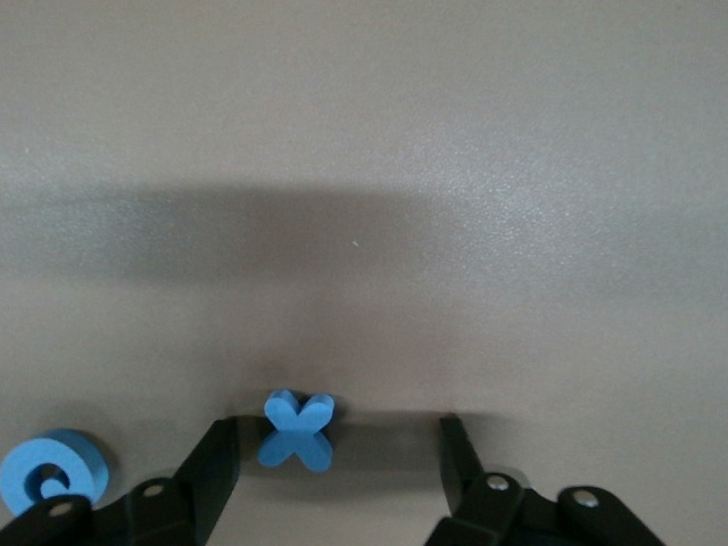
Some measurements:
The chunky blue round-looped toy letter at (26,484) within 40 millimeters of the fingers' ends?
No
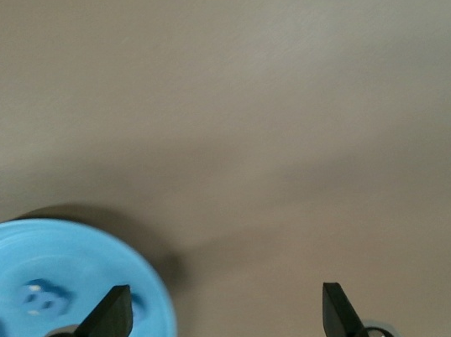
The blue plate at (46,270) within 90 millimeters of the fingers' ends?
No
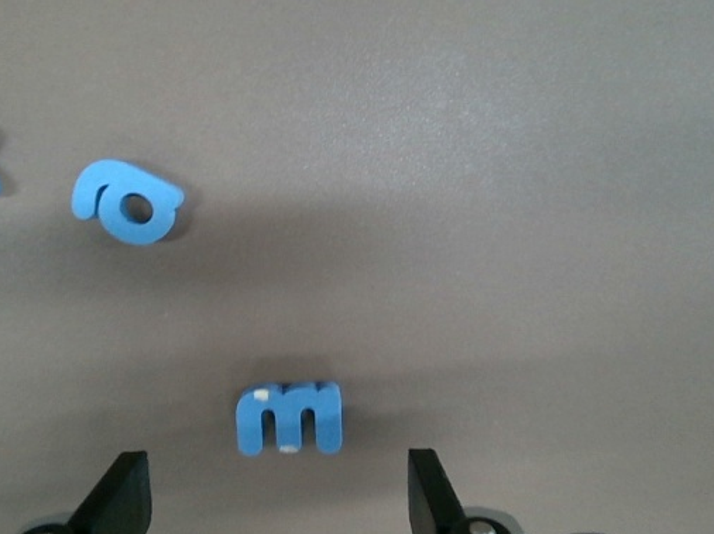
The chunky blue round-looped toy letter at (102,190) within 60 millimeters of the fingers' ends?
No
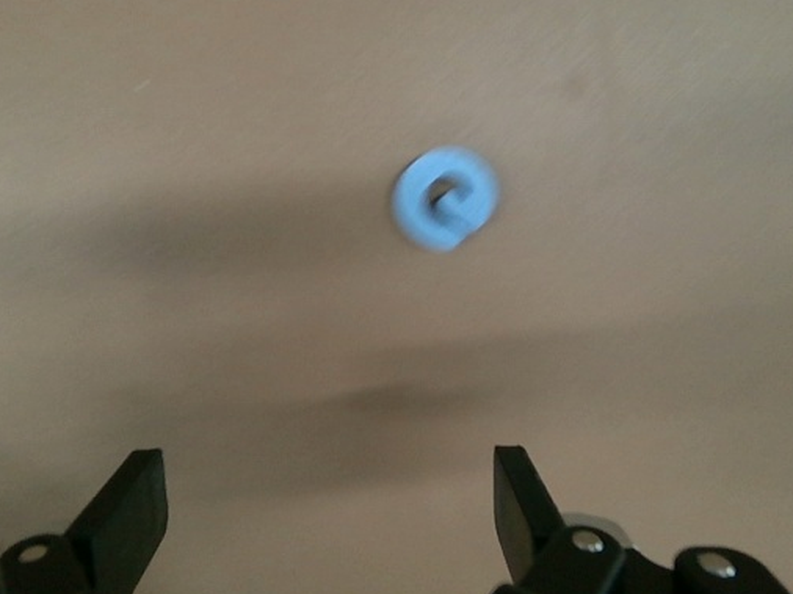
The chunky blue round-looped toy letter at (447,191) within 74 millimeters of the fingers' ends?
No
